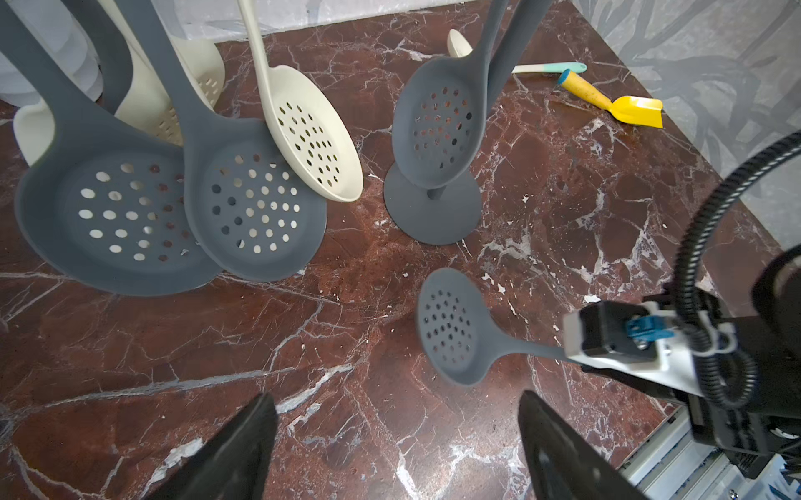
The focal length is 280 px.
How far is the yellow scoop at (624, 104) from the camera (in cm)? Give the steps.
Physical size ~ 19.7 cm
Edges: (558, 83), (661, 117)
Apparent size = sqrt((661 - 558)**2 + (117 - 83)**2) = 108 px
Depth = focal length * physical size / apparent size = 280 * 19.7 / 108 = 51.1 cm
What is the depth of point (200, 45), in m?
0.19
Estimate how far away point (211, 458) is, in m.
0.07
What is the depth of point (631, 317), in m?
0.18
